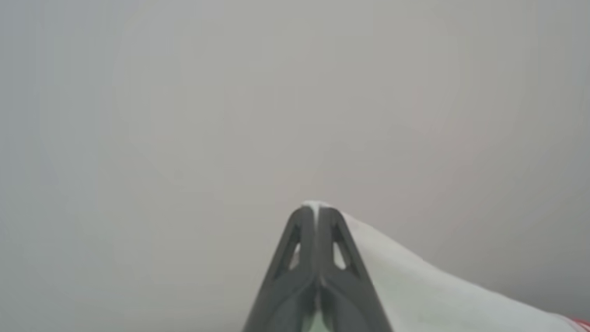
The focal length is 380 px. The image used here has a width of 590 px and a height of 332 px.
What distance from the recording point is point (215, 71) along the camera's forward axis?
384 millimetres

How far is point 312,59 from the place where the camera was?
1.252ft

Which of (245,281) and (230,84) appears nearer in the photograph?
(230,84)

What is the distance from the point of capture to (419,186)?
1.546ft

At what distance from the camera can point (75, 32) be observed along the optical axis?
1.169ft

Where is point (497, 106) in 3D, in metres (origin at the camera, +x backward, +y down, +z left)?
(-0.423, -0.068, -0.234)

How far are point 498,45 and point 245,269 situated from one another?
0.415 meters

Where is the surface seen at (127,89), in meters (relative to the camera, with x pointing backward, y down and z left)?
(-0.390, -0.076, 0.167)

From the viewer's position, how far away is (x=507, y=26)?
38.4 cm

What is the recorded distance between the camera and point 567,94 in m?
0.420

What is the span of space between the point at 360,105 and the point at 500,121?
0.565ft

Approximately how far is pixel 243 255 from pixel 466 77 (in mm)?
351

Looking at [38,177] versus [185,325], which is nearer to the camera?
[38,177]

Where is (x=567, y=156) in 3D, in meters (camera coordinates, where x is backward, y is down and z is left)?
(-0.465, -0.012, -0.350)

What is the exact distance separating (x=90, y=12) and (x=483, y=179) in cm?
46.9

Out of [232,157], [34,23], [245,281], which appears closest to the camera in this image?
[34,23]

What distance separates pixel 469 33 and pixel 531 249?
355 mm

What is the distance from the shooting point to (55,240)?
490 mm

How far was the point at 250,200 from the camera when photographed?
469 mm

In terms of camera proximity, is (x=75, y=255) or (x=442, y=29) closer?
(x=442, y=29)

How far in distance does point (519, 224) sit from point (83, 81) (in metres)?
0.564

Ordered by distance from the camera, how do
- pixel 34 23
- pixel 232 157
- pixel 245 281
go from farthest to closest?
pixel 245 281
pixel 232 157
pixel 34 23

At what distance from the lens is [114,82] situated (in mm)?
385
